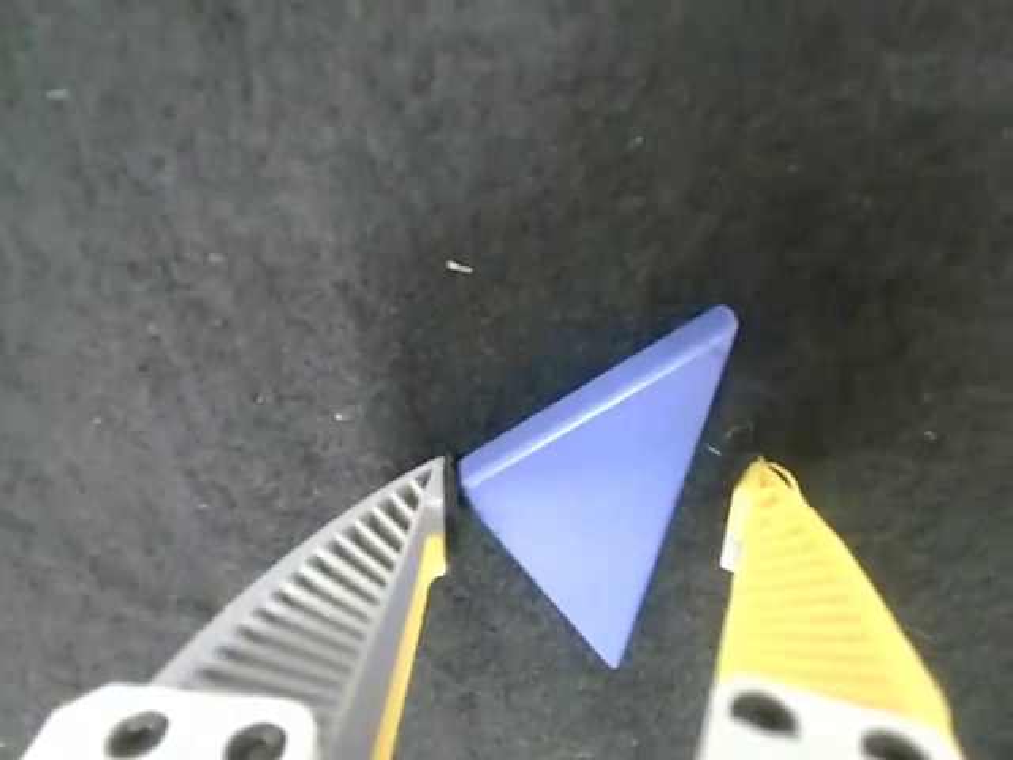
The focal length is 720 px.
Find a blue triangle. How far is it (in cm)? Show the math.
Location: (602, 524)
Edge pixels: (508, 430), (679, 491)
Size in the image = √((679 - 508)² + (491 - 430)²) = 182 px
Physical size ≈ 2.8 cm
Depth = focal length × physical size / size in the image = 720 × 2.8 / 182 = 11.1 cm
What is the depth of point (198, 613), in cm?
12.7
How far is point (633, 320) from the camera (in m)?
0.10
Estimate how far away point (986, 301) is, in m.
0.10
